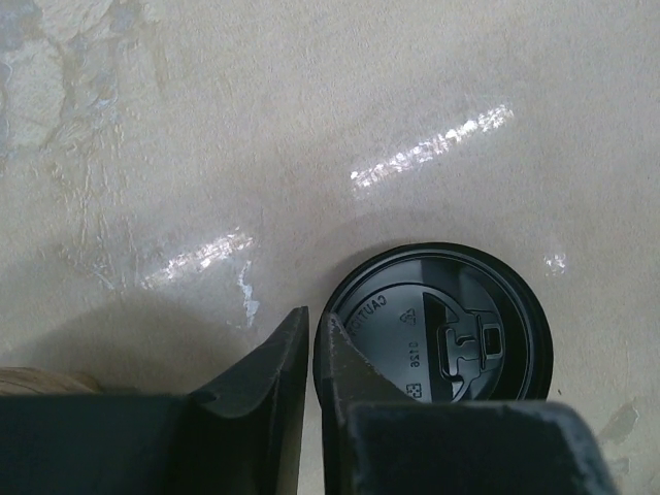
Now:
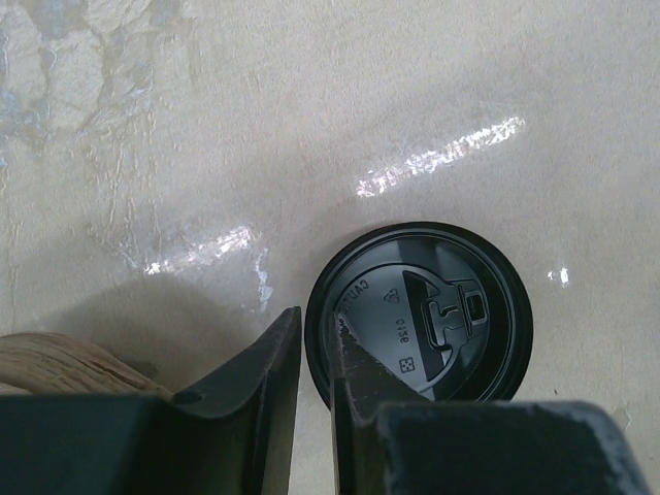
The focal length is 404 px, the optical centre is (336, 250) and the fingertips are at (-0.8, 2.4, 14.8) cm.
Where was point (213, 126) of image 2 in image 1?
[185, 135]
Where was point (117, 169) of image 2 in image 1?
[85, 186]
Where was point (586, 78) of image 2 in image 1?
[574, 64]
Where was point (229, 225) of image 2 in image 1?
[208, 238]
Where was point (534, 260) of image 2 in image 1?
[530, 257]
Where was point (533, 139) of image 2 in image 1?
[523, 131]
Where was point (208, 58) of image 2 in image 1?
[175, 63]
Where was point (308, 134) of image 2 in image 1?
[286, 138]
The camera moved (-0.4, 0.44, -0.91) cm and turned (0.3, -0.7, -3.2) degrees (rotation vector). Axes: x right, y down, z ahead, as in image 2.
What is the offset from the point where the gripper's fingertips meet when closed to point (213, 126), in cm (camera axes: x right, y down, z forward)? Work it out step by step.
Same point in image 1: (185, 135)
Lens distortion: small
Corrected for the turn = (185, 135) rotated by (-0.3, 0.7, 3.2) degrees = (197, 130)
Disparity in x = 197 − 213 = -16 px
Pixels from centre = 197 − 336 = -139 px
Depth = (focal length × move right − pixels from centre × move ahead) ÷ disparity = (404 × (-0.4) − (-139) × (-0.91)) ÷ (-16) = (-161.6 − 126.49) ÷ (-16) = -288.09 ÷ (-16) = 18.0 cm
Right of the camera = (x − centre x) × depth ÷ focal length = (213 − 336) × 18.0 ÷ 404 = -5.5 cm
Down from the camera = (y − centre y) × depth ÷ focal length = (126 − 250) × 18.0 ÷ 404 = -5.5 cm
Offset = (right, down, depth) − fingertips = (-5.5, -5.5, 18.0) − (-0.8, 2.4, 14.8) = (-4.7, -7.9, 3.2) cm
Between the fingers? no
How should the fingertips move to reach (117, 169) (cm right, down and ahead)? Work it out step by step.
Same point in image 1: (85, 186)
Lens distortion: small
Corrected for the turn = (85, 186) rotated by (-0.3, 0.7, 3.2) degrees = (96, 175)
Disparity in x = 96 − 117 = -21 px
Pixels from centre = 96 − 336 = -240 px
Depth = (focal length × move right − pixels from centre × move ahead) ÷ disparity = (404 × (-0.4) − (-240) × (-0.91)) ÷ (-21) = (-161.6 − 218.4) ÷ (-21) = -380 ÷ (-21) = 18.1 cm
Right of the camera ≈ -10.0 cm
Down from the camera ≈ -3.7 cm
Offset = (right, down, depth) − fingertips = (-10.0, -3.7, 18.1) − (-0.8, 2.4, 14.8) = (-9.2, -6.1, 3.3) cm
Between the fingers? no
